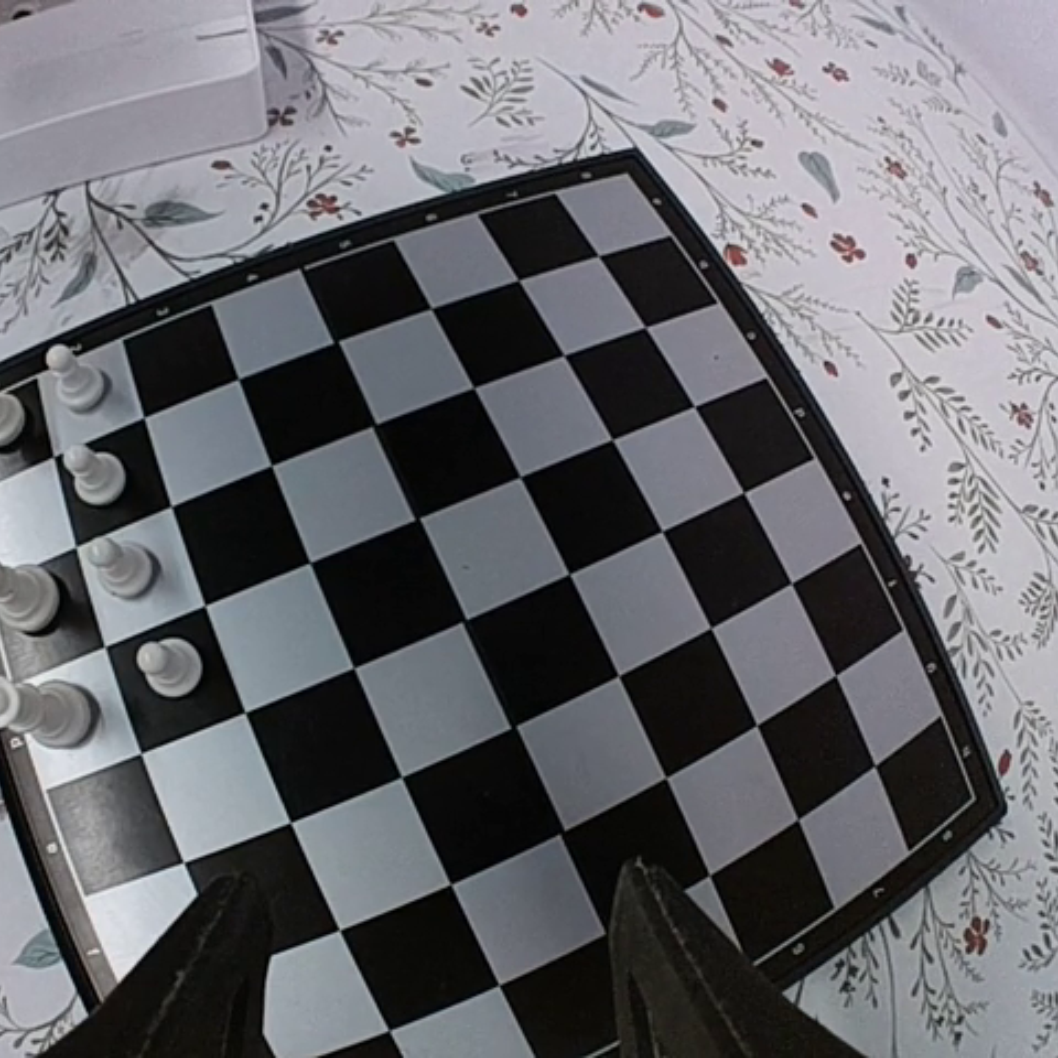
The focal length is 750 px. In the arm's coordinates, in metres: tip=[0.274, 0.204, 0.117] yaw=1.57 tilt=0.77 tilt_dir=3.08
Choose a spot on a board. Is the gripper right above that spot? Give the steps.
Board: pixel (534, 578)
Going straight down, the gripper lands at: (417, 843)
Gap right in the picture: about 0.033 m
Gap up in the picture: about 0.071 m
Picture right, in the arm's axes = (cos(yaw), sin(yaw)) = (cos(1.57), sin(1.57)) = (0.001, 1.000)
Picture up, in the arm's axes = (-sin(yaw), cos(yaw)) = (-1.000, 0.001)
Move = gap right * picture right + gap up * picture up = 0.033 * (0.001, 1.000) + 0.071 * (-1.000, 0.001) = (-0.071, 0.033) m
New position = tip + move = (0.274, 0.204) + (-0.071, 0.033) = (0.203, 0.237) m
Distance to move = sqrt((-0.071)^2 + 0.033^2) = 0.078 m
Lined up (within 0.02 m)? 0.078 >= 0.02, so no
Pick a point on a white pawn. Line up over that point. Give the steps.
White pawn: pixel (170, 662)
Going straight down, the gripper lands at: (417, 843)
Gap right in the picture: about -0.063 m
Gap up in the picture: about 0.046 m
Picture right, in the arm's axes = (cos(yaw), sin(yaw)) = (cos(1.57), sin(1.57)) = (0.001, 1.000)
Picture up, in the arm's axes = (-sin(yaw), cos(yaw)) = (-1.000, 0.001)
Move = gap right * picture right + gap up * picture up = -0.063 * (0.001, 1.000) + 0.046 * (-1.000, 0.001) = (-0.046, -0.063) m
New position = tip + move = (0.274, 0.204) + (-0.046, -0.063) = (0.228, 0.141) m
Distance to move = sqrt((-0.046)^2 + (-0.063)^2) = 0.078 m
Lined up already (within 0.02 m)? 0.078 >= 0.02, so no
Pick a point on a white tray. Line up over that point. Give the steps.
White tray: pixel (87, 89)
Going straight down, the gripper lands at: (417, 843)
Gap right in the picture: about -0.149 m
Gap up in the picture: about 0.306 m
Picture right, in the arm's axes = (cos(yaw), sin(yaw)) = (cos(1.57), sin(1.57)) = (0.001, 1.000)
Picture up, in the arm's axes = (-sin(yaw), cos(yaw)) = (-1.000, 0.001)
Move = gap right * picture right + gap up * picture up = -0.149 * (0.001, 1.000) + 0.306 * (-1.000, 0.001) = (-0.306, -0.149) m
New position = tip + move = (0.274, 0.204) + (-0.306, -0.149) = (-0.032, 0.055) m
Distance to move = sqrt((-0.306)^2 + (-0.149)^2) = 0.340 m
Lined up already (within 0.02 m)? 0.340 >= 0.02, so no
